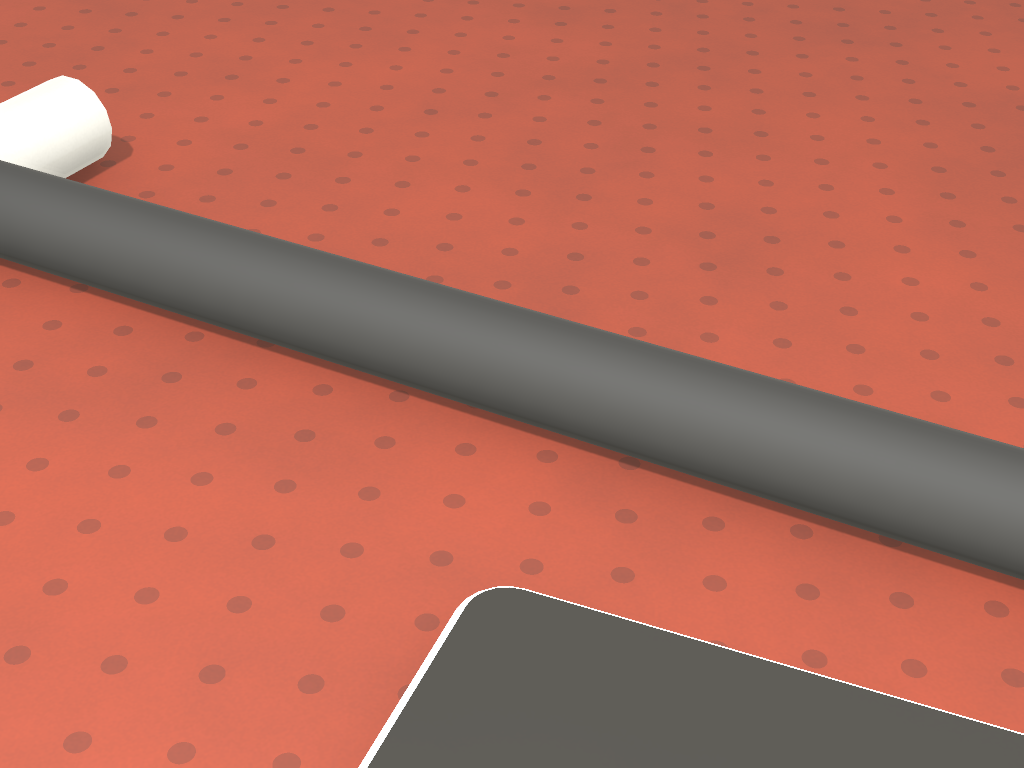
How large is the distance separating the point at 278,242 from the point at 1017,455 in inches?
6.82

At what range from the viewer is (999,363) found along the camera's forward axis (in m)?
0.340

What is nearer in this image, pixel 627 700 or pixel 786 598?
pixel 627 700

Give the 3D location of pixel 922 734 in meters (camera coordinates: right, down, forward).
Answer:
(0.069, 0.059, 0.231)

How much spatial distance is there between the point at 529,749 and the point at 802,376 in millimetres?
141

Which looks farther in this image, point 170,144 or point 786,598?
point 170,144

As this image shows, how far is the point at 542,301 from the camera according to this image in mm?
359

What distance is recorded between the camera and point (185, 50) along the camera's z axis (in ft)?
1.634

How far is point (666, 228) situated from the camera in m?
0.394

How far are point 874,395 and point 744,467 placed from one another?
6.2 cm

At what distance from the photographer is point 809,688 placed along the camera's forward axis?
238mm

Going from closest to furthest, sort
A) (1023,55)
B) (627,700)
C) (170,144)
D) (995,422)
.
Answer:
(627,700) → (995,422) → (170,144) → (1023,55)

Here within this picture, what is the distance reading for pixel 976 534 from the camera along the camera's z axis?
26.4cm

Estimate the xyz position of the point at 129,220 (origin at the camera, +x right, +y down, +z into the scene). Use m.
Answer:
(-0.094, -0.040, 0.339)

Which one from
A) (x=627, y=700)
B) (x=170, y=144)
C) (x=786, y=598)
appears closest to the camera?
(x=627, y=700)

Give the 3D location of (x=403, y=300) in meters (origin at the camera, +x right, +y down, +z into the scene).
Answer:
(-0.025, -0.019, 0.311)

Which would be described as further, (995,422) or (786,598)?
(995,422)

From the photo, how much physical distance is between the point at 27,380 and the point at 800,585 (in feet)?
0.602

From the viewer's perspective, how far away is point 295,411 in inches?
12.45

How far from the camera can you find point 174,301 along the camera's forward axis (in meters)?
0.336

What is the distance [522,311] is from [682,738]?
0.365 feet

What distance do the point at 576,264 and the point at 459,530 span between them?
11.6 cm

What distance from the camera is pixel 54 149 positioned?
391mm
